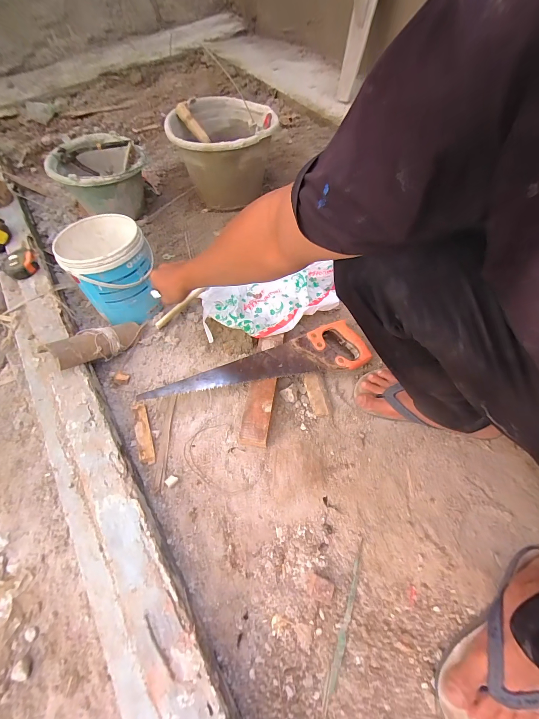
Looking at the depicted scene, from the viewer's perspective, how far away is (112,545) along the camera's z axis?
431mm

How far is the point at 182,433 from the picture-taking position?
1.879 feet

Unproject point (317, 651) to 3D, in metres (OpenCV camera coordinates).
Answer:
(0.069, 0.421, 0.428)

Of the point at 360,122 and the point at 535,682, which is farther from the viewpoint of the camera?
the point at 535,682

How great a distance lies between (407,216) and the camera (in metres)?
0.194

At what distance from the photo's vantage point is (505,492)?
501 millimetres

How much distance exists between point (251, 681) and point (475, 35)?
26.03 inches

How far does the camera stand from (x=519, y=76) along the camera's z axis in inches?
4.40

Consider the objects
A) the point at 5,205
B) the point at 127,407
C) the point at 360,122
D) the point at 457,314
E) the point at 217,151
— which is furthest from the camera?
the point at 5,205

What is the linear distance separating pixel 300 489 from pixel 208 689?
26.5 centimetres

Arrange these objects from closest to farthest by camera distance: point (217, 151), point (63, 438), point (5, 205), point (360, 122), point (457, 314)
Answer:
1. point (360, 122)
2. point (457, 314)
3. point (63, 438)
4. point (217, 151)
5. point (5, 205)

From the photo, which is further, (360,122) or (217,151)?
(217,151)

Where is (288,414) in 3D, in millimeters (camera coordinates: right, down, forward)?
(38, 109, 588)

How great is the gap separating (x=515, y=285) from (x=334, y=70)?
1.471 meters

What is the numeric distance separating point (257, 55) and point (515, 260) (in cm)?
181.7

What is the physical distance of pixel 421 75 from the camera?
138mm

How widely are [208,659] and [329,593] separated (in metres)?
0.182

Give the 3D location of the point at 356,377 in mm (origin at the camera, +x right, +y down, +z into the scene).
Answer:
(184, 38, 629)

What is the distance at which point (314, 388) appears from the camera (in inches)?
23.57

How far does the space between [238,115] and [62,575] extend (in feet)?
3.827

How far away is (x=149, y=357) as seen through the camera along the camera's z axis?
67.0 cm

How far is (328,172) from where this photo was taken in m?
0.214

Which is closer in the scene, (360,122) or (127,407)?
(360,122)
